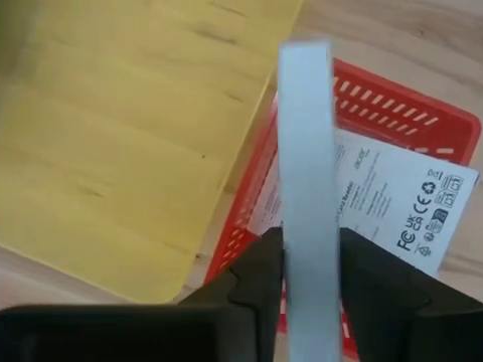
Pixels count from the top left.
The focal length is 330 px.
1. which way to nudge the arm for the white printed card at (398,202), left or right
Right
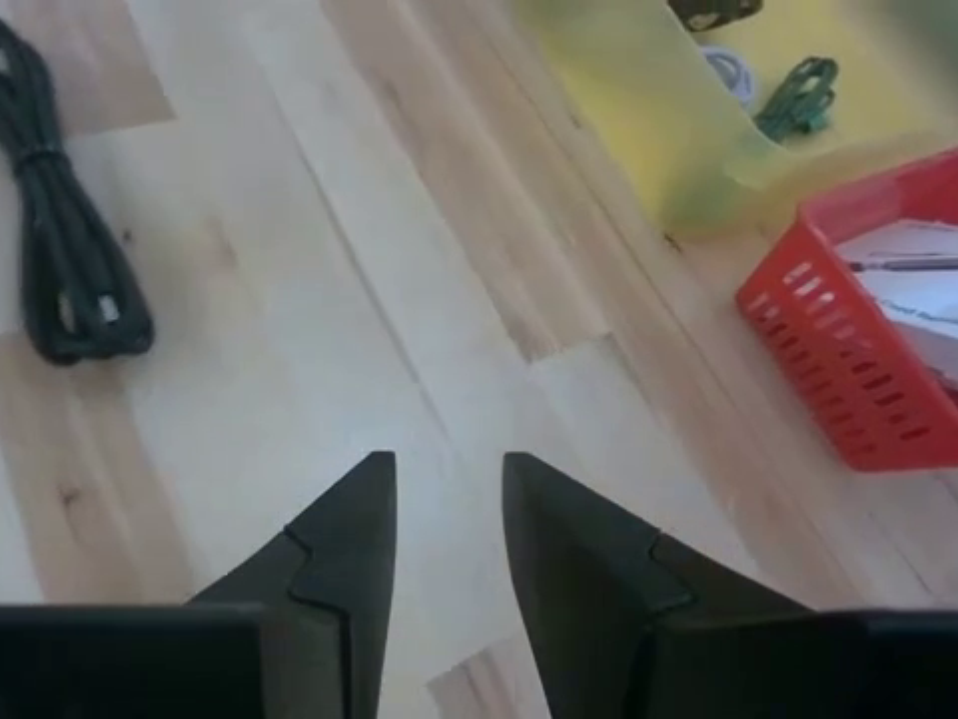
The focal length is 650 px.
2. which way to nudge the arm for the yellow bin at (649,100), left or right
Right
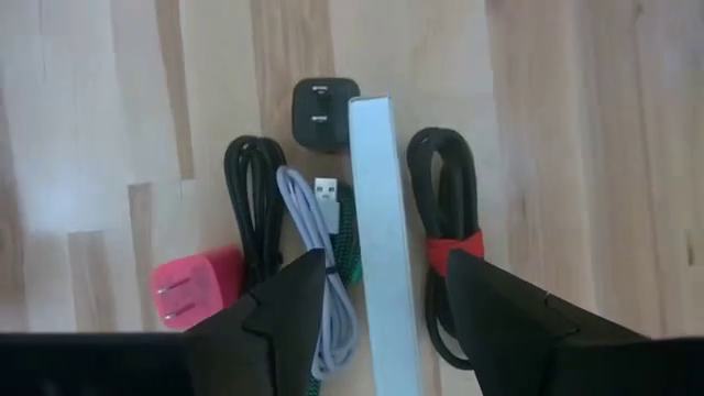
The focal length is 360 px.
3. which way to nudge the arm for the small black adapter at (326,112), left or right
Left
